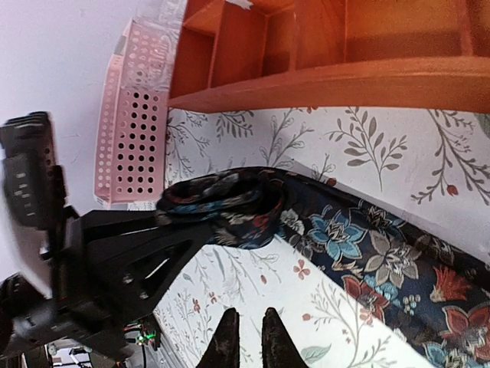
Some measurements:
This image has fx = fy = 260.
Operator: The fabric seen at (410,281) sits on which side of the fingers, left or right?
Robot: Horizontally, the fabric seen at (410,281) is offset from the gripper to the right.
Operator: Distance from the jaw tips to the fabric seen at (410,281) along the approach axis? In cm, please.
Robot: The approach-axis offset between the TCP and the fabric seen at (410,281) is 1.0 cm.
